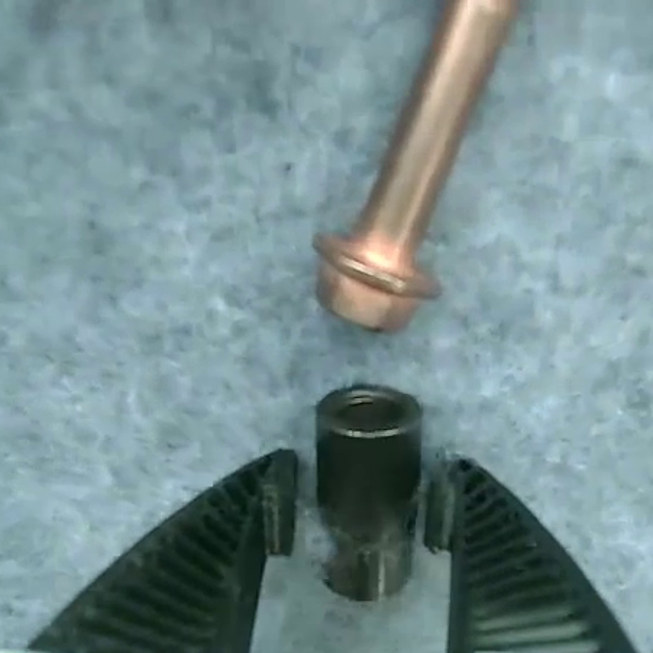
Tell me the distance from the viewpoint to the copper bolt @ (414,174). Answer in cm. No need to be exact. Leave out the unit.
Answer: 9
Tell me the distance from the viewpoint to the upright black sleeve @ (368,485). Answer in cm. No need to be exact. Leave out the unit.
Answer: 11
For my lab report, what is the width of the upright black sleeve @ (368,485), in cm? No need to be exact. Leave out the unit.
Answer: 2
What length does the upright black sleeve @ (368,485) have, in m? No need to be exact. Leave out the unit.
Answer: 0.04
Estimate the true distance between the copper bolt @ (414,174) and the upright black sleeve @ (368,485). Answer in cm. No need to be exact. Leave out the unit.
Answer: 5
